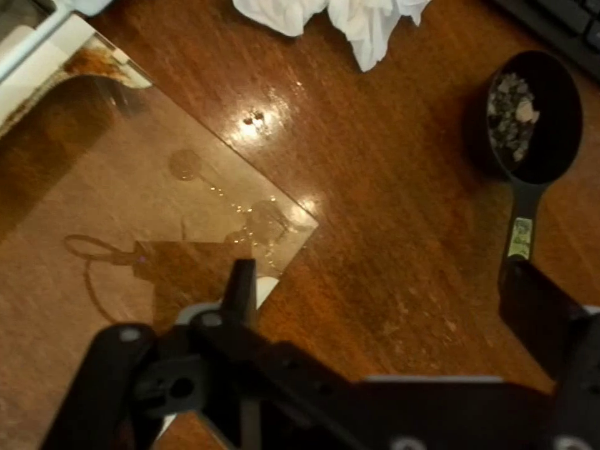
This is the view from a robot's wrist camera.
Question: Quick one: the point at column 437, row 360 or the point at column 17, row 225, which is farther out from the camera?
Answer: The point at column 437, row 360

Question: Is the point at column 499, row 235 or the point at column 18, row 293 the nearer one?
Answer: The point at column 18, row 293

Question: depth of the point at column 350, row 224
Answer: 31.6 centimeters

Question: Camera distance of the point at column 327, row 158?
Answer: 31.2 centimeters

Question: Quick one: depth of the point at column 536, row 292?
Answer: 13.9 centimeters

